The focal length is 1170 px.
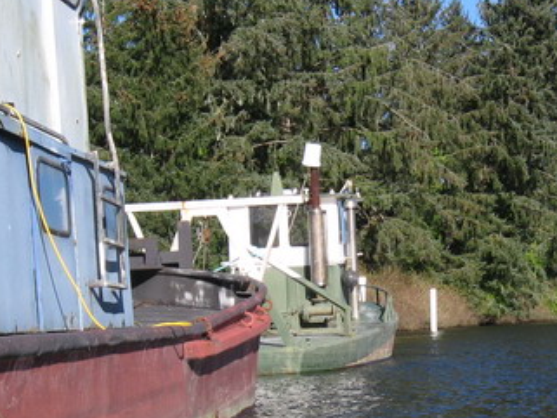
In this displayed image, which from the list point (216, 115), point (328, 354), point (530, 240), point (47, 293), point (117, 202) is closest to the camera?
point (47, 293)

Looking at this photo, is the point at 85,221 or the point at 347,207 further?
the point at 347,207

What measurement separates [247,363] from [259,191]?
79.2 ft

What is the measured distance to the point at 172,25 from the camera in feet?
131

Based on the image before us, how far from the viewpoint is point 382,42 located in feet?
148

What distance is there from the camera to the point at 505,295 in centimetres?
4981

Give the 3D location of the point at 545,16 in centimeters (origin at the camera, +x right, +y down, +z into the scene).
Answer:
(1225, -884, 5315)

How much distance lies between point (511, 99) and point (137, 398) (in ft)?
144

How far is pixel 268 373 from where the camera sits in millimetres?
21104

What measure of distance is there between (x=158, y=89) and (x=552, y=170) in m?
22.0

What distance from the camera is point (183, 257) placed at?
593 inches

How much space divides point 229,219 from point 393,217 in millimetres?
22497

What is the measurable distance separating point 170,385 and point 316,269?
36.8ft

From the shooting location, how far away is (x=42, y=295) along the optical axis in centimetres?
867

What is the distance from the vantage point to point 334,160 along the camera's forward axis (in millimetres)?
41027

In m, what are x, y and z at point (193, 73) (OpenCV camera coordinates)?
(-2.87, -4.61, 40.24)

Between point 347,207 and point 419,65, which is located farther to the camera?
point 419,65

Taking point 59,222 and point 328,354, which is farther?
point 328,354

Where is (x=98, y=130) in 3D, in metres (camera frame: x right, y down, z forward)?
(-5.84, -2.53, 38.55)

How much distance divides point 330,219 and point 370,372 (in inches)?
131

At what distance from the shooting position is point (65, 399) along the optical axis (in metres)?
8.17

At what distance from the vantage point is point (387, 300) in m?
29.0

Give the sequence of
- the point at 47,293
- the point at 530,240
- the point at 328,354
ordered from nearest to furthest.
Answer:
the point at 47,293 → the point at 328,354 → the point at 530,240
